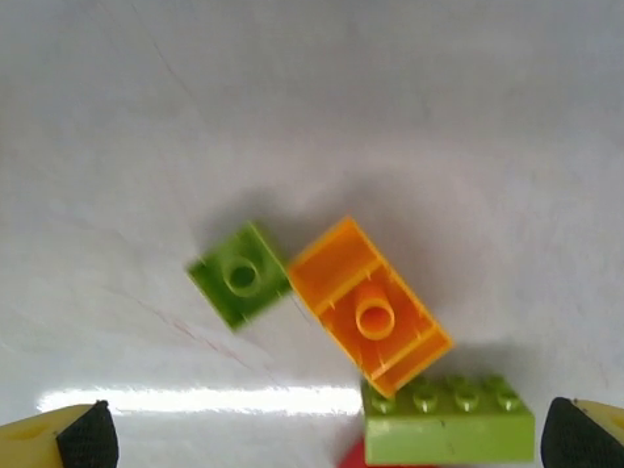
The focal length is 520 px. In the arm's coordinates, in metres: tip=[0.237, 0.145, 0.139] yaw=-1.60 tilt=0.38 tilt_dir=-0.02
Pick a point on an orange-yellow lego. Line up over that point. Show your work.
Orange-yellow lego: at (347, 284)
Spot straight below the gripper: (328, 317)
Gap right in the picture ≈ 0.007 m
Gap up in the picture ≈ 0.011 m
Picture right, in the arm's axes = (cos(yaw), sin(yaw)) = (cos(-1.60), sin(-1.60)) = (-0.029, -1.000)
Picture up, in the arm's axes = (-sin(yaw), cos(yaw)) = (1.000, -0.029)
Move = gap right × picture right + gap up × picture up = 0.007 × (-0.029, -1.000) + 0.011 × (1.000, -0.029) = (0.011, -0.007) m
New position = tip + move = (0.237, 0.145) + (0.011, -0.007) = (0.248, 0.138) m
Distance to move = √(0.011² + (-0.007)²) = 0.013 m
Lined up to begin with (within 0.02 m)? 0.013 < 0.02, so yes
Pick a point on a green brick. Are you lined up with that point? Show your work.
Green brick: at (452, 420)
Spot straight below the gripper: (328, 317)
Gap right in the picture ≈ 0.046 m
Gap up in the picture ≈ -0.042 m
Picture right, in the arm's axes = (cos(yaw), sin(yaw)) = (cos(-1.60), sin(-1.60)) = (-0.029, -1.000)
Picture up, in the arm's axes = (-sin(yaw), cos(yaw)) = (1.000, -0.029)
Move = gap right × picture right + gap up × picture up = 0.046 × (-0.029, -1.000) + (-0.042) × (1.000, -0.029) = (-0.043, -0.045) m
New position = tip + move = (0.237, 0.145) + (-0.043, -0.045) = (0.194, 0.100) m
Distance to move = √((-0.043)² + (-0.045)²) = 0.062 m
Lined up (within 0.02 m)? 0.062 ≥ 0.02, so no
